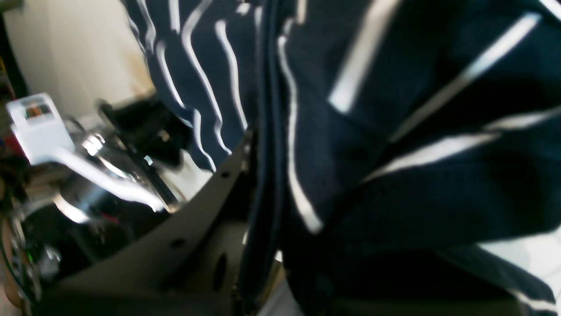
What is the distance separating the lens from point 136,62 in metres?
0.296

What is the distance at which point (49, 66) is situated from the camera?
1.507 feet

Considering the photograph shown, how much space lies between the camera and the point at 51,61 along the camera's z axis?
1.460ft

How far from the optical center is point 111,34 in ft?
0.999

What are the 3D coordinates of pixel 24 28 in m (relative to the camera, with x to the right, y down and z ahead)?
(-0.505, -0.256, 0.461)

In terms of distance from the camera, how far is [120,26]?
289 millimetres

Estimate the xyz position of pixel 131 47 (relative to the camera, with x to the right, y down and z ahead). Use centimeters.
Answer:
(-18.3, -13.5, 29.2)

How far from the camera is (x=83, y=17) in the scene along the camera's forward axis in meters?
0.326

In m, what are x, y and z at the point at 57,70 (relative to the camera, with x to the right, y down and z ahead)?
(-0.418, -0.165, 0.443)

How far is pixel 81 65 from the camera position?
0.383 meters

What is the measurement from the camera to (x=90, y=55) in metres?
0.355

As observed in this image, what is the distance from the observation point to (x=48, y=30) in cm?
40.5
